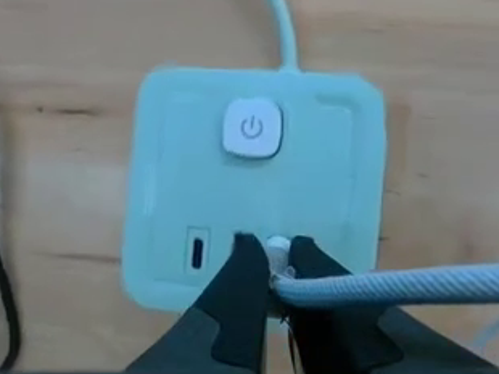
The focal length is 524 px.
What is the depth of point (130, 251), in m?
0.142
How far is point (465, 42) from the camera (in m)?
0.207
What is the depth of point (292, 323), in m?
0.091
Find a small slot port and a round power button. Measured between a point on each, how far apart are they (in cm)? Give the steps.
Small slot port: pixel (195, 252), depth ~ 13.8 cm
Round power button: pixel (253, 129), depth ~ 13.4 cm
Offset across the image ~ 3.5 cm
Depth offset = 13.8 - 13.4 = 0.4 cm
Distance = sqrt(offset across the image**2 + depth offset**2) = sqrt(3.5**2 + 0.4**2) = 3.5 cm
